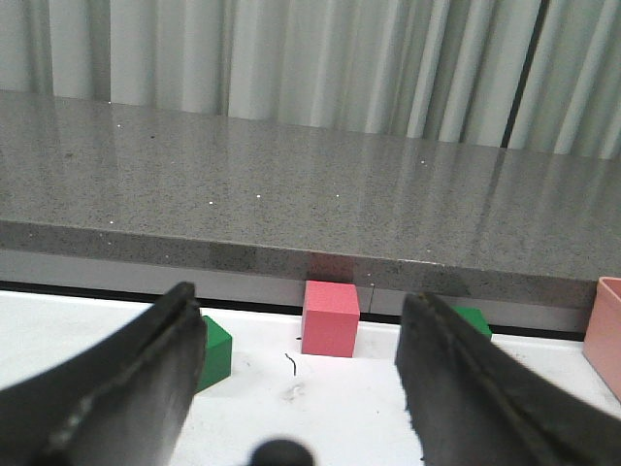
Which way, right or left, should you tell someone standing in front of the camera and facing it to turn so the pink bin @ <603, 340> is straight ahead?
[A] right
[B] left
[B]

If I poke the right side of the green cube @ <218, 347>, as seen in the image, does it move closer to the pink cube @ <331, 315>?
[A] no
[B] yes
[A]

